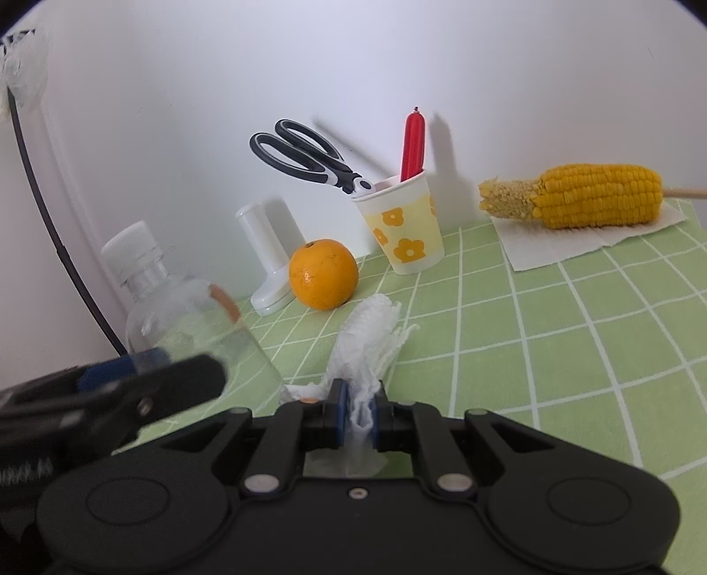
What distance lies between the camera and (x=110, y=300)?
1.913 feet

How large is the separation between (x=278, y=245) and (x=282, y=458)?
1.087 ft

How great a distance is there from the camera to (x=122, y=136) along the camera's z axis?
369 mm

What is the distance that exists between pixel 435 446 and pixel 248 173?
36.9 cm

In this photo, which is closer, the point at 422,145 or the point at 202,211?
the point at 422,145

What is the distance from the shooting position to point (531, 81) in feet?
0.697

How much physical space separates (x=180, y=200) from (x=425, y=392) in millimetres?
419

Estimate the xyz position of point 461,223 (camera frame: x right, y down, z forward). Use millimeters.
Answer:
(104, -87, 323)

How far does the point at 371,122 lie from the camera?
0.286m

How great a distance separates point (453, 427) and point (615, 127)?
1.054 feet

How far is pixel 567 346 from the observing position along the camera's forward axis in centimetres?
13.8

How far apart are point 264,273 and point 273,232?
0.088 metres

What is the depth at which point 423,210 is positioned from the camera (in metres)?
0.252

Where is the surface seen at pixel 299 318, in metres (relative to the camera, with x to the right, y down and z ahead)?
(-0.057, 0.010, 0.307)

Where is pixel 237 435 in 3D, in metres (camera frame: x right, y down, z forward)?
(-0.030, 0.031, 0.073)

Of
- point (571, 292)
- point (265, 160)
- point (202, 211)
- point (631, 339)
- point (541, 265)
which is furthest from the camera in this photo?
point (202, 211)

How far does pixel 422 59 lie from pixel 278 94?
15.5cm

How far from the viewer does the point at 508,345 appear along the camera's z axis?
158 mm

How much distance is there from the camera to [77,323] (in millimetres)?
525

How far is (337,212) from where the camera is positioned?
358mm

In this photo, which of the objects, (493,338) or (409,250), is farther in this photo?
(409,250)

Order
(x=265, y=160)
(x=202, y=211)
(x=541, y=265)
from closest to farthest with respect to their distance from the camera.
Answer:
(x=541, y=265)
(x=265, y=160)
(x=202, y=211)
